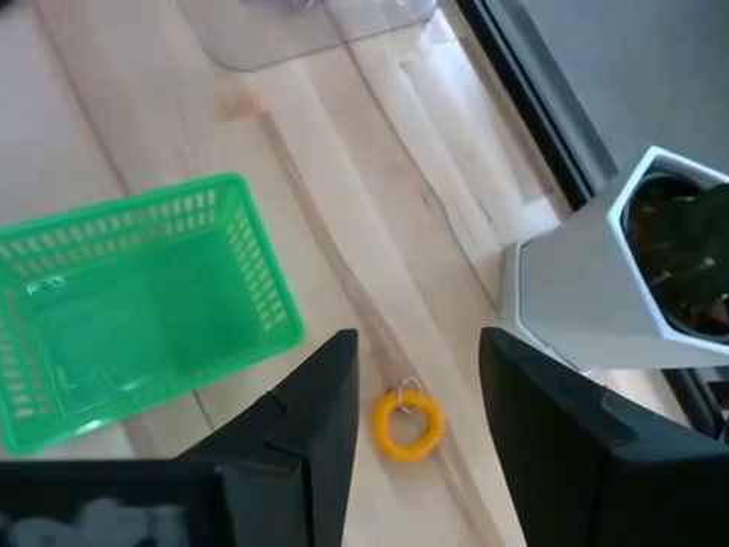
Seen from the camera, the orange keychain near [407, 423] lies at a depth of 352 millimeters.
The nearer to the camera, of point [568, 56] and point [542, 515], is point [542, 515].
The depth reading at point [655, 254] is 303 millimeters.
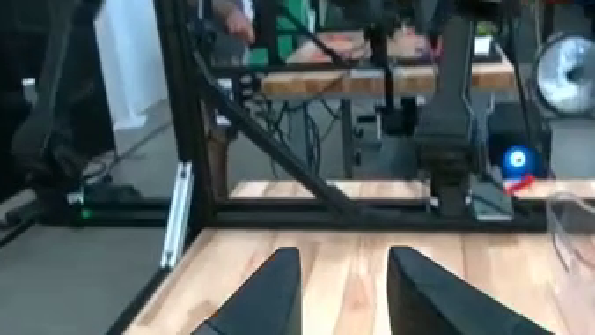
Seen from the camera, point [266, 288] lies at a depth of 84 millimeters.
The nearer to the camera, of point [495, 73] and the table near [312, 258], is the table near [312, 258].
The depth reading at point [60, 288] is 2416 millimeters.
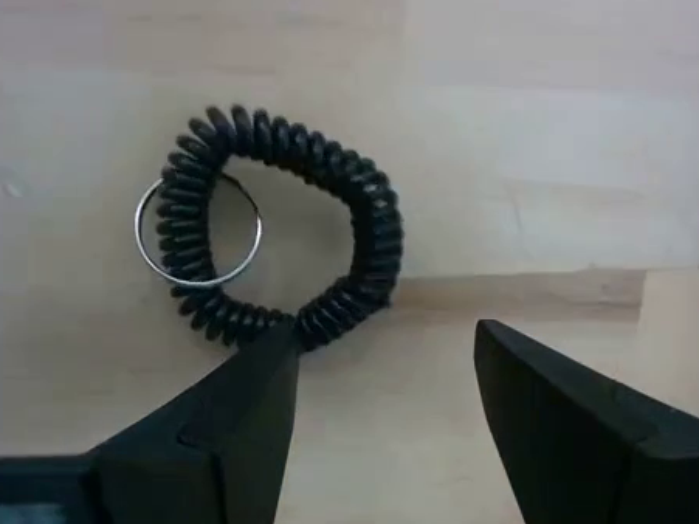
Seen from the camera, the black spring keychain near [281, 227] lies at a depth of 111 millimeters.
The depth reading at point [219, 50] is 100 millimeters.
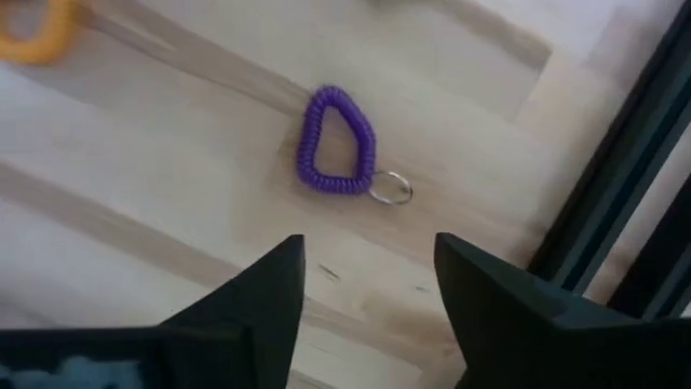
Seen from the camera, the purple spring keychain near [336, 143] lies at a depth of 182 millimeters.
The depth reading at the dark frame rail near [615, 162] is 177 millimeters.
